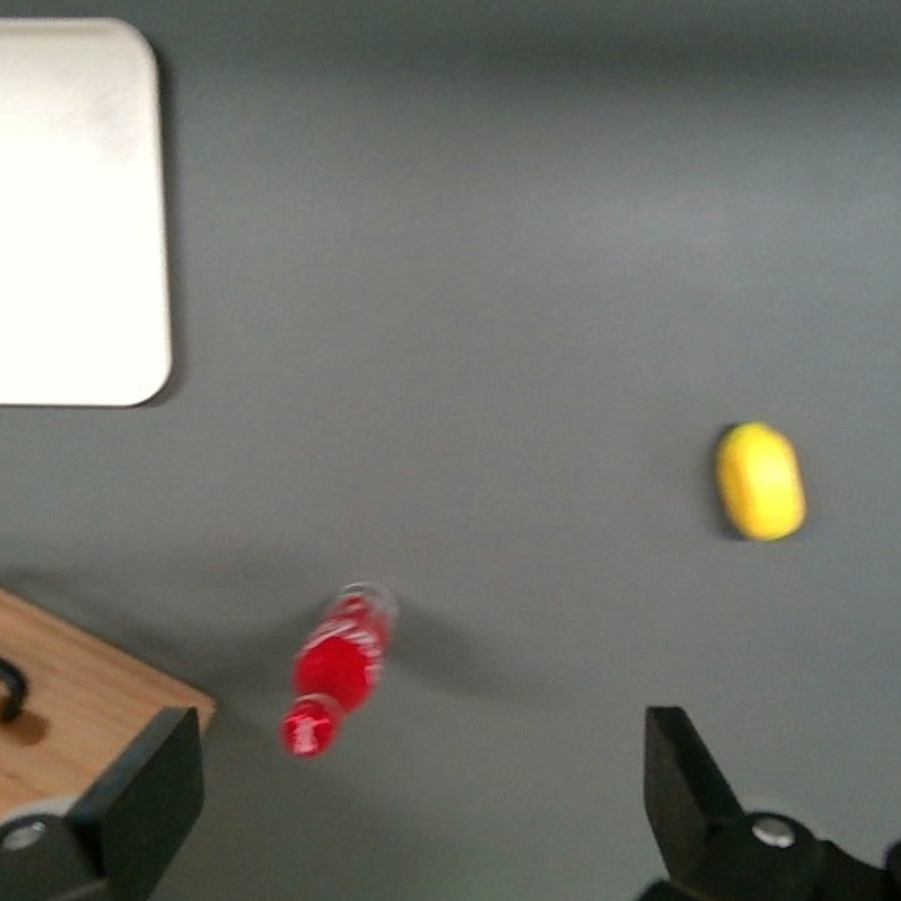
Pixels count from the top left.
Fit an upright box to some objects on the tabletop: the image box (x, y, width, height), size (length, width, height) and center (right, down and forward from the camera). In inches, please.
1. red soda bottle: [282, 582, 116, 174]; [2.0, 1.6, 7.4]; [-2.7, 5.1, 19.6] in
2. yellow lemon: [717, 421, 90, 120]; [3.1, 1.9, 2.1]; [8.6, 0.8, 21.2] in

